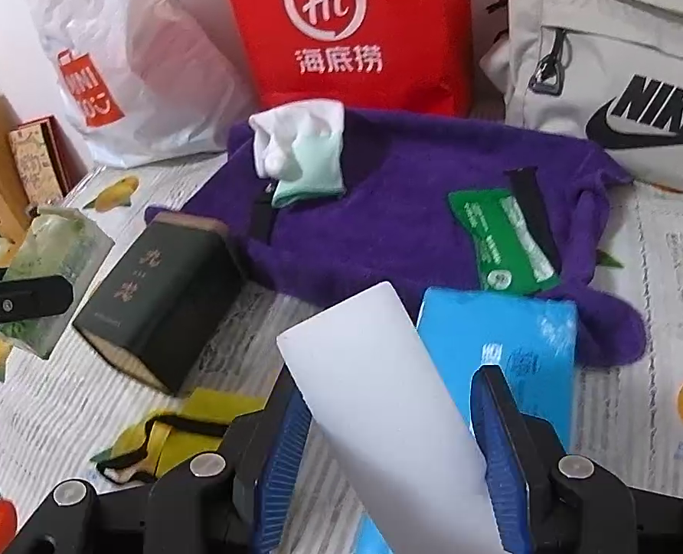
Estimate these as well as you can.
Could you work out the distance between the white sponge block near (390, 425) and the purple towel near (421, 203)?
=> That's roughly 31.1 cm.
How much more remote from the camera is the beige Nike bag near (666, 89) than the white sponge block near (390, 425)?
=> Close to 19.4 cm.
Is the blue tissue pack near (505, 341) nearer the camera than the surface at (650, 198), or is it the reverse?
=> The nearer one is the blue tissue pack near (505, 341).
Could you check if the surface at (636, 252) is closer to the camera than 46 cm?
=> yes
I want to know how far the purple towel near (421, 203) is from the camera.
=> Roughly 39.7 cm.
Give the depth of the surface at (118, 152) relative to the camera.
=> Estimated at 54.4 cm.
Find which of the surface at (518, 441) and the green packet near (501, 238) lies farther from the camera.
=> That's the green packet near (501, 238).
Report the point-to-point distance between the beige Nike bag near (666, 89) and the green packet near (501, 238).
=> Somewhere around 19.8 cm.
